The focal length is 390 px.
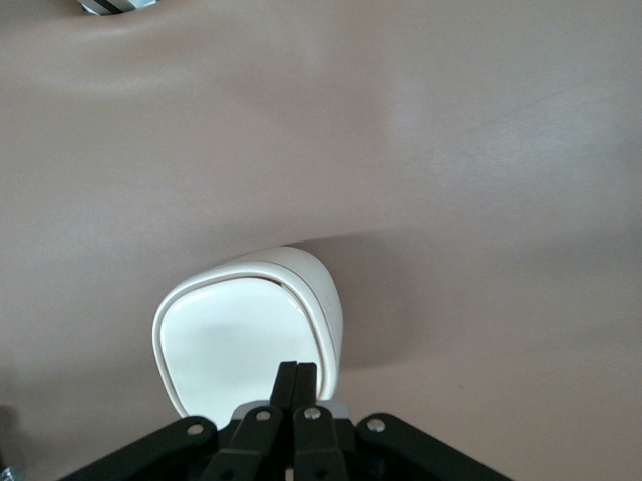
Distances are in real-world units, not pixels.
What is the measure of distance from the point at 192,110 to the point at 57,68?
0.150m

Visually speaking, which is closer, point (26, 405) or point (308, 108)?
point (308, 108)

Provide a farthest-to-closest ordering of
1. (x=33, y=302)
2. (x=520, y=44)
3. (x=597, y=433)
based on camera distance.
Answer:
(x=33, y=302)
(x=597, y=433)
(x=520, y=44)

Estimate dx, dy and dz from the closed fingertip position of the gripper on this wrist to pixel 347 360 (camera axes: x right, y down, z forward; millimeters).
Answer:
(33, 72, 250)

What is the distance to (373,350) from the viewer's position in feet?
1.313

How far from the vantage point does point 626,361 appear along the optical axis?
1.217 ft

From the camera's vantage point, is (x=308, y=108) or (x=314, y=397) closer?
(x=314, y=397)

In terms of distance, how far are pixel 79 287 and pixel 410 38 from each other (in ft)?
1.420

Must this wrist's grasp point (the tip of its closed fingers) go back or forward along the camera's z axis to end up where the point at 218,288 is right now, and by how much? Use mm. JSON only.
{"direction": "forward", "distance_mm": 109}

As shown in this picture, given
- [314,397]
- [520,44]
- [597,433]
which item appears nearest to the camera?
[314,397]

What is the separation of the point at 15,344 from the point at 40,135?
0.804 ft

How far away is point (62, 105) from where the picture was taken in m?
0.400

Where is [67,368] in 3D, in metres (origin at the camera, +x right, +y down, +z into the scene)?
(-0.300, 0.148, 0.446)

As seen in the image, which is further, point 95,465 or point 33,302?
point 33,302

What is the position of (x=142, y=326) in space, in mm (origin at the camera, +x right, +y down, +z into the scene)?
(-203, 95, 427)

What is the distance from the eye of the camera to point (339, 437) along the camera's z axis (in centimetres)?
10.0

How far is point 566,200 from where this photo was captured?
1.171 feet

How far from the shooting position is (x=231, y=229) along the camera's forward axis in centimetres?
39.9

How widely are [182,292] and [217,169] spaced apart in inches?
6.39

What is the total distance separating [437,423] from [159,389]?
308 mm

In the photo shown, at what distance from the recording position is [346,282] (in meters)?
0.394

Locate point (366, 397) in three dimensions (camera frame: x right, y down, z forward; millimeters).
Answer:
(44, 166, 408)

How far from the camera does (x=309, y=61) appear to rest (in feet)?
1.204

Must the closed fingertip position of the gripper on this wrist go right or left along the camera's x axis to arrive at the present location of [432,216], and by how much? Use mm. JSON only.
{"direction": "right", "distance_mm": 113}

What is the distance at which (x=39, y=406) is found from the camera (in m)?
0.458

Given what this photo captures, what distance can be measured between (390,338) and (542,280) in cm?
15.7

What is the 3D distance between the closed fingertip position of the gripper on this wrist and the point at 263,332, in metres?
0.114
